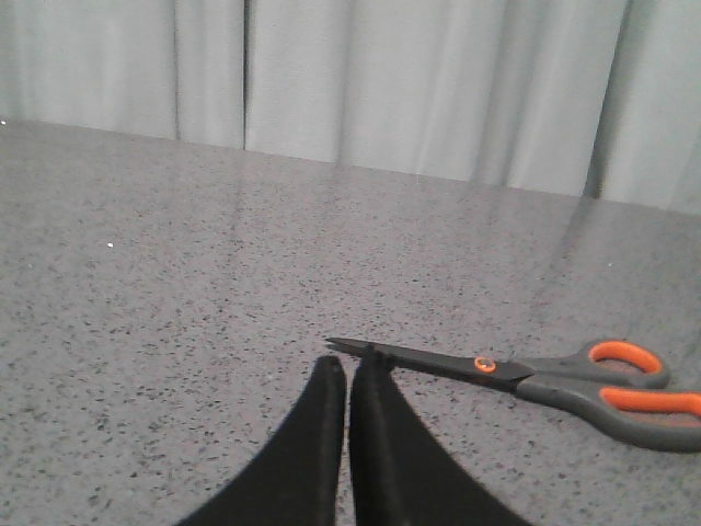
the move, not forward, that aims the claw at the scissors in centimeters? Round it. Just the number. Use signs: + is right and up.
(13, -10)
What is the forward (approach-axis) distance from the jaw tips to the scissors in centimeters? Round it. Just the number.
12
